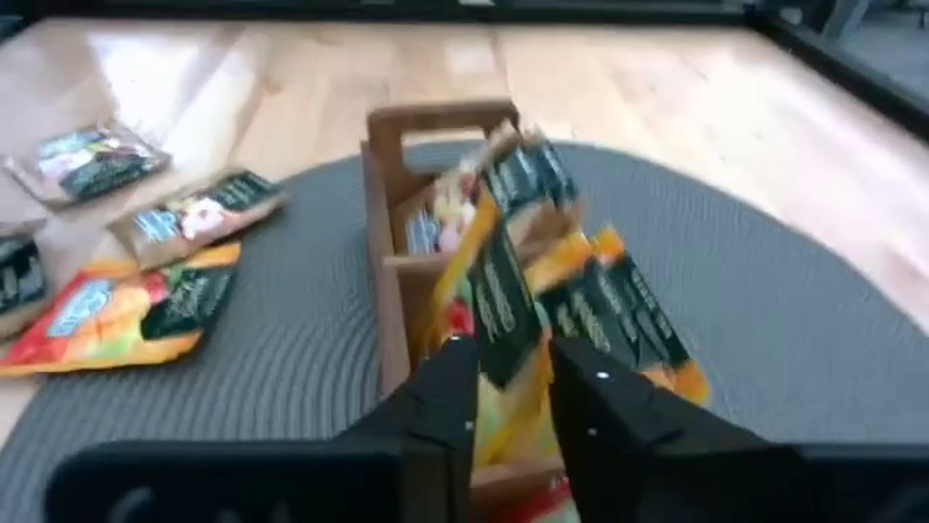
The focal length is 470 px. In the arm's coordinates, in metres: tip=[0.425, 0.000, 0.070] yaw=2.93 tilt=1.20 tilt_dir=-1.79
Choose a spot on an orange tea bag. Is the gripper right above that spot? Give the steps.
Orange tea bag: pixel (500, 314)
Where the gripper would land: (508, 382)
Offset right in the picture ~ -0.001 m
Offset up in the picture ~ 0.020 m
Picture right, in the arm's axes = (cos(yaw), sin(yaw)) = (cos(2.93), sin(2.93)) = (-0.978, 0.210)
Picture up, in the arm's axes = (-sin(yaw), cos(yaw)) = (-0.210, -0.978)
Move = offset right * picture right + offset up * picture up = -0.001 * (-0.978, 0.210) + 0.020 * (-0.210, -0.978) = (-0.003, -0.020) m
New position = tip + move = (0.425, 0.000) + (-0.003, -0.020) = (0.422, -0.020) m
Distance to move = sqrt((-0.003)**2 + (-0.020)**2) = 0.02022 m
Lined up (within 0.02 m)? 0.02022 >= 0.02, so no
